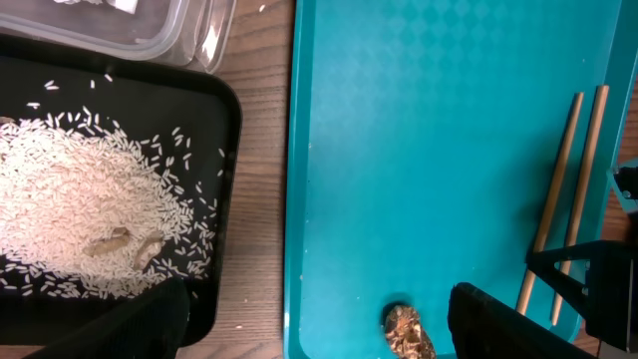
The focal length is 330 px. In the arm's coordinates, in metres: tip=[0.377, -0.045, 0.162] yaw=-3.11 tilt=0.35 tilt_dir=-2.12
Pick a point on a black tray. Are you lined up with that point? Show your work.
Black tray: at (158, 98)
Spot straight below the gripper: (276, 189)
Error right in the picture ≈ -0.082 m
Error up in the picture ≈ 0.068 m
Picture right, in the arm's axes = (cos(yaw), sin(yaw)) = (cos(-3.11), sin(-3.11)) = (-1.000, -0.032)
Picture up, in the arm's axes = (-sin(yaw), cos(yaw)) = (0.032, -1.000)
Move = error right × picture right + error up × picture up = -0.082 × (-1.000, -0.032) + 0.068 × (0.032, -1.000) = (0.084, -0.065) m
Target = tip + move = (0.377, -0.045) + (0.084, -0.065) = (0.461, -0.110) m
Distance to move = √(0.084² + (-0.065)²) = 0.106 m
Lined up (within 0.02 m)? 0.106 ≥ 0.02, so no
